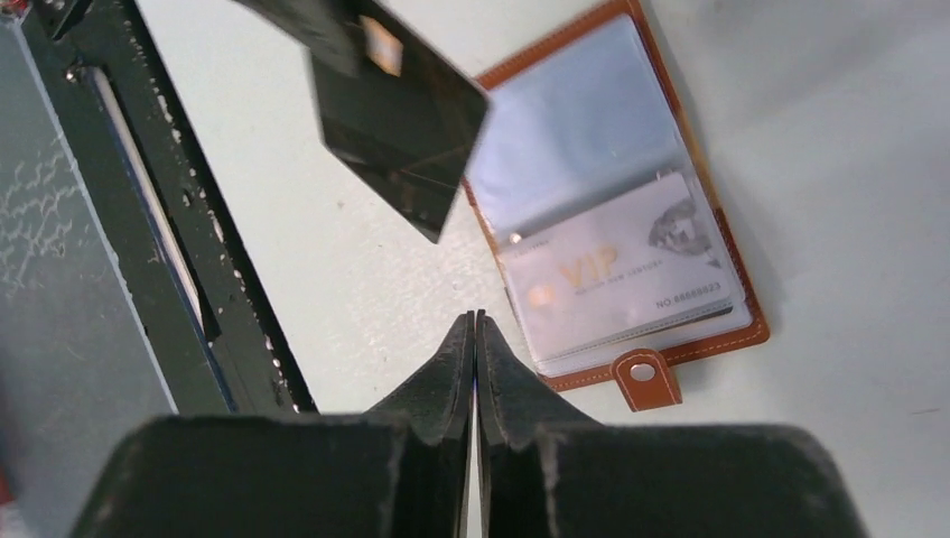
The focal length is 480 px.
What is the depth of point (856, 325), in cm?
18.5
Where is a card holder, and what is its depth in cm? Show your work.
Location: (588, 154)
Edges: (533, 44), (675, 402)
Apparent size = √((675 − 533)² + (402 − 44)²) = 385 px
Real size ≈ 17.1 cm
Distance from the camera = focal length × real size ÷ apparent size = 480 × 17.1 ÷ 385 = 21.3 cm
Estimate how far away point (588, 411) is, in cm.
23.4
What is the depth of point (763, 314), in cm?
19.6
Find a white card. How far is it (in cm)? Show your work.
Location: (618, 274)
Edges: (516, 311), (709, 236)
Apparent size = √((709 − 516)² + (311 − 236)²) = 207 px
Real size ≈ 8.9 cm
Distance from the camera = focal length × real size ÷ apparent size = 480 × 8.9 ÷ 207 = 20.6 cm
